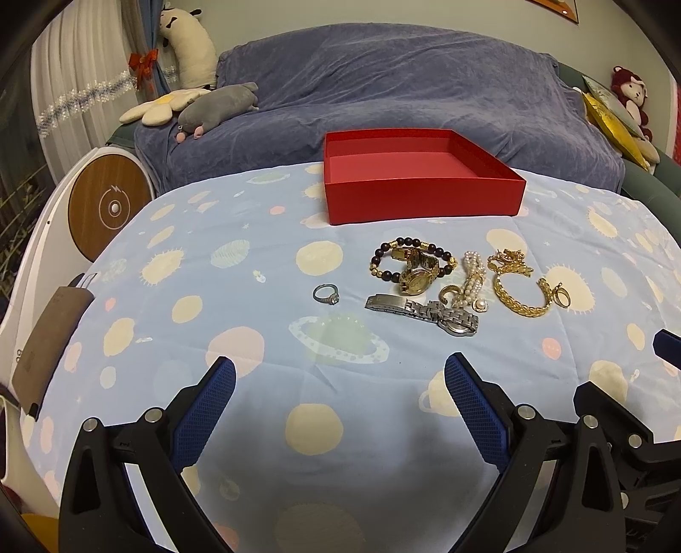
The z-distance from the camera to the point at (503, 288) is 20 centimetres.
Out of the point at (301, 204) and the point at (437, 77), closest to the camera is the point at (301, 204).
The photo places the point at (230, 122) at a depth of 90 centimetres.
Of the point at (234, 321) and the point at (281, 78), the camera is closer to the point at (234, 321).
The straight-line distance between the point at (230, 122) and the point at (234, 321) is 109 centimetres.
The point at (437, 77) and the point at (301, 204) sit about 113 centimetres from each other.
